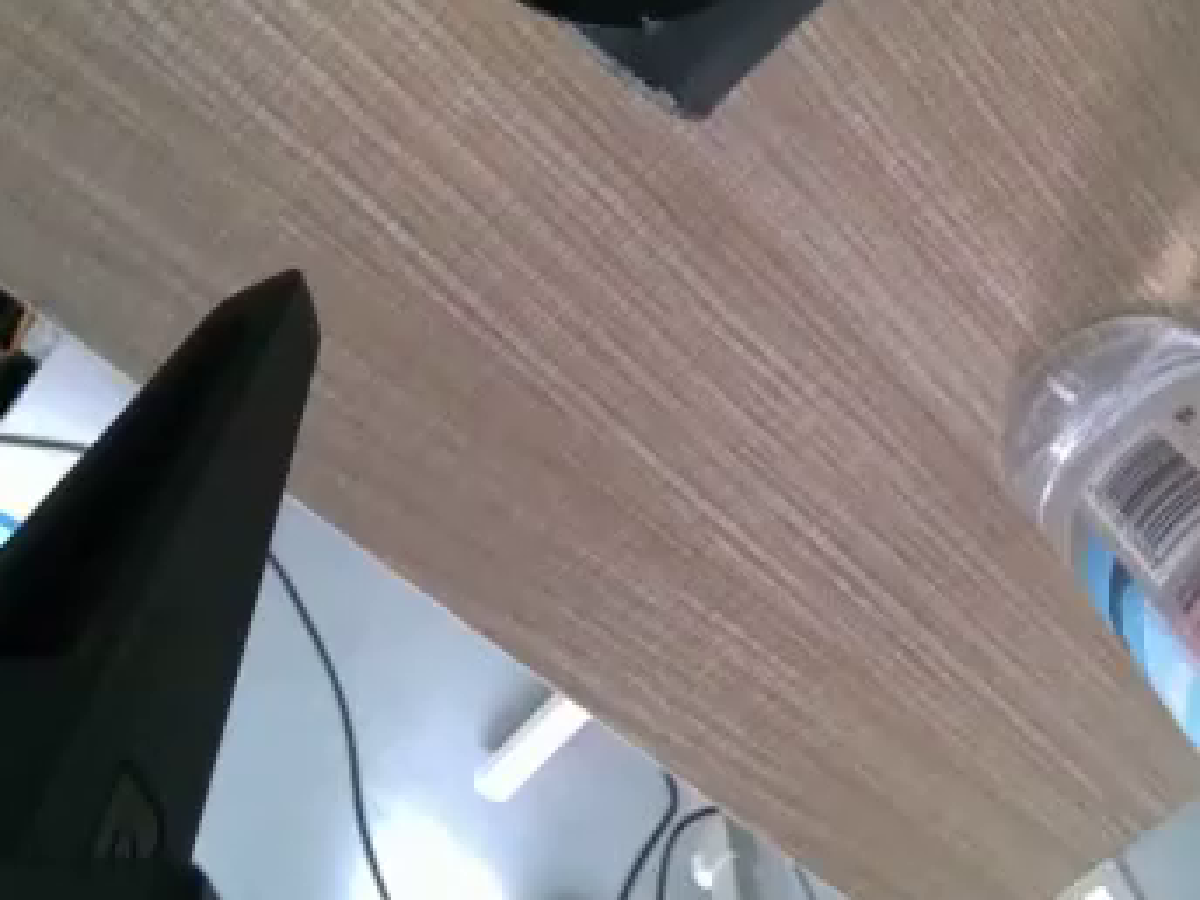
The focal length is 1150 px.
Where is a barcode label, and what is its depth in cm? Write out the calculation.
Pixel: (1163, 497)
Opposite edges: (1121, 537), (1192, 465)
Size in the image = √((1192 - 1121)² + (537 - 465)²) = 101 px
True size ≈ 1.8 cm
Depth = focal length · true size / size in the image = 1150 · 1.8 / 101 = 20.5 cm
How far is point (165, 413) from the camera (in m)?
0.100
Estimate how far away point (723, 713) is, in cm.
29.5
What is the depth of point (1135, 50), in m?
0.232
